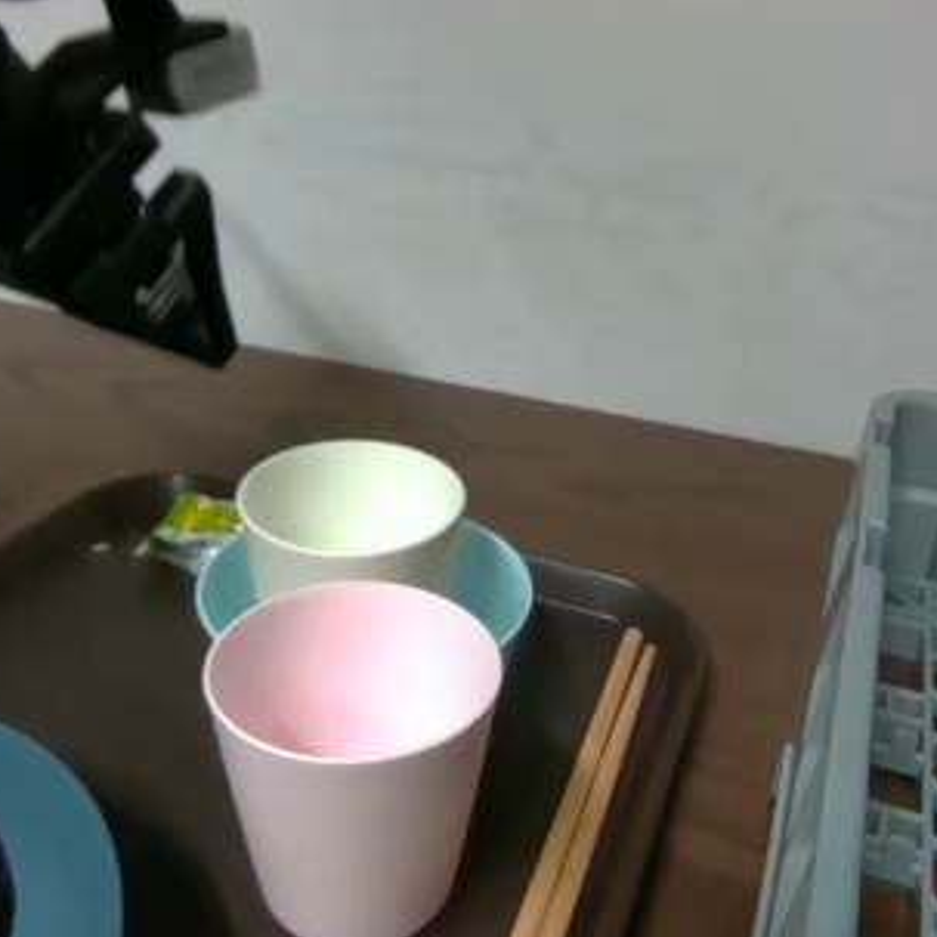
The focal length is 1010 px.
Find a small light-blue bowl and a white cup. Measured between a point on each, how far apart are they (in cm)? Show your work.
Small light-blue bowl: at (490, 570), depth ≈ 38.0 cm
White cup: at (354, 502), depth ≈ 35.8 cm
Difference across the image ≈ 5.5 cm
Depth difference = 38.0 - 35.8 = 2.2 cm
Total distance = √(difference across the image² + depth difference²) = √(5.5² + 2.2²) = 5.9 cm
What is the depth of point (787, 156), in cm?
54.0
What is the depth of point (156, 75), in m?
0.360
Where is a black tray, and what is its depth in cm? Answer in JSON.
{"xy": [51, 641], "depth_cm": 39.8}
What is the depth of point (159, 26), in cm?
36.2
